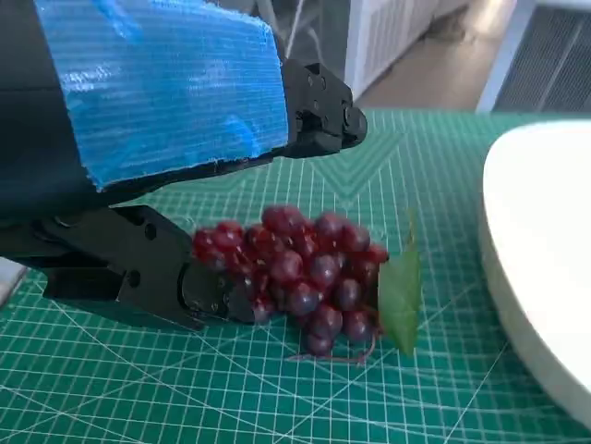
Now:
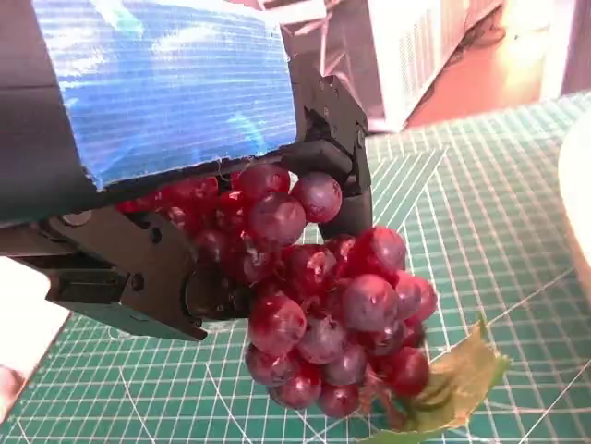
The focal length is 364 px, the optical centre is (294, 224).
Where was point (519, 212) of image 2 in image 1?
[449, 191]
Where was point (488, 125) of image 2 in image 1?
[441, 121]
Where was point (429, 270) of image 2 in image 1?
[382, 219]
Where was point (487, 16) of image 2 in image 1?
[454, 11]
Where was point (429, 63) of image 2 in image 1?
[394, 43]
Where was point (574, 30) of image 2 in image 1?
[518, 51]
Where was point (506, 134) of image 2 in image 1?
[452, 132]
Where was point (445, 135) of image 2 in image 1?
[408, 121]
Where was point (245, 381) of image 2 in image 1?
hidden
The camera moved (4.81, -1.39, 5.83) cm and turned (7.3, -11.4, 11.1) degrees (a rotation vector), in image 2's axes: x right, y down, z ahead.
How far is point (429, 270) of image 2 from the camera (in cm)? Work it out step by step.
In image 1: (382, 219)
Lens distortion: small
Without the rotation = (382, 219) rotated by (-7.3, 11.4, -11.1) degrees = (466, 241)
Shift in x = 466 - 429 = 37 px
Pixels from centre = 466 - 294 = 172 px
Depth = (focal length * move right - pixels from centre * move ahead) / shift = (364 * 4.81 - 172 * 5.83) / 37 = (1750.84 - 1002.76) / 37 = 748.08 / 37 = 20.2 cm
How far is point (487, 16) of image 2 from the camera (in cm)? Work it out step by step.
In image 1: (454, 11)
Lens distortion: small
Without the rotation = (454, 11) rotated by (-7.3, 11.4, -11.1) degrees = (490, 18)
Shift in x = 490 - 487 = 3 px, too small to triangulate
Estimated depth ~ 265.3 cm
